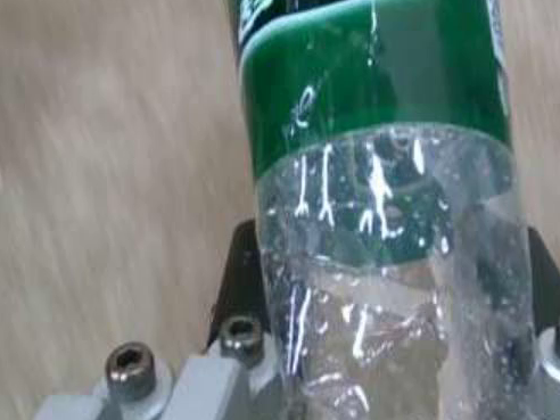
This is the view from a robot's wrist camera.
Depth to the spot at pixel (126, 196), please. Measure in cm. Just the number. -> 29.7
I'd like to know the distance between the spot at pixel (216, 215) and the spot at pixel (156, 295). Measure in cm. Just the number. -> 4.3
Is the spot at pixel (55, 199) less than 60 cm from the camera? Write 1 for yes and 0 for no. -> 1
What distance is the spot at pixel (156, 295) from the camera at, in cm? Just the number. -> 26.6
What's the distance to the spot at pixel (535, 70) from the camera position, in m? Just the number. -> 0.313
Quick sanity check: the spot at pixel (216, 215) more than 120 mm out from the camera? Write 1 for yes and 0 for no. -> 1
